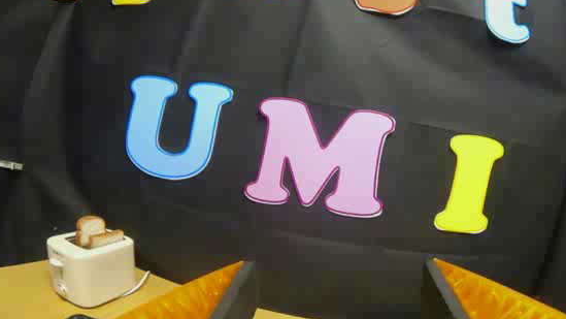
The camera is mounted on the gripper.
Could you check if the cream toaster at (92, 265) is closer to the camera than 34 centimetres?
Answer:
No.
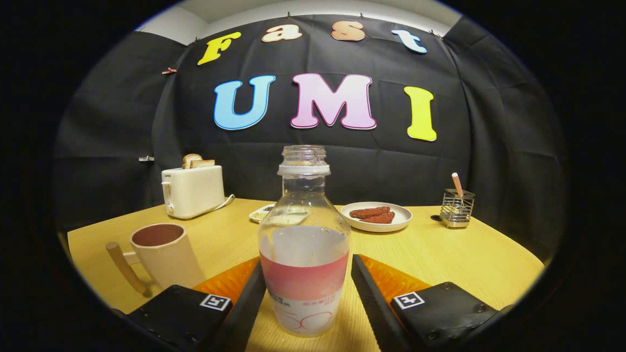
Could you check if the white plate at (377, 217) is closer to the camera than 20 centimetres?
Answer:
No.
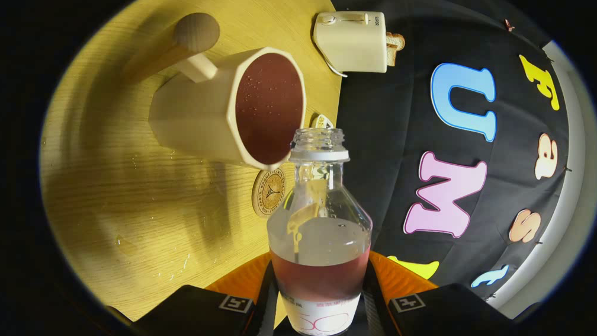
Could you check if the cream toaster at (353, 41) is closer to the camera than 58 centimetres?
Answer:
Yes.
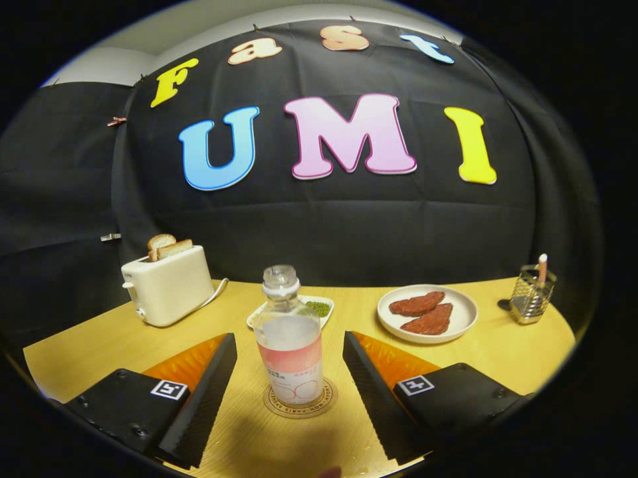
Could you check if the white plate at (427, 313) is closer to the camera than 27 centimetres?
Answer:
No.
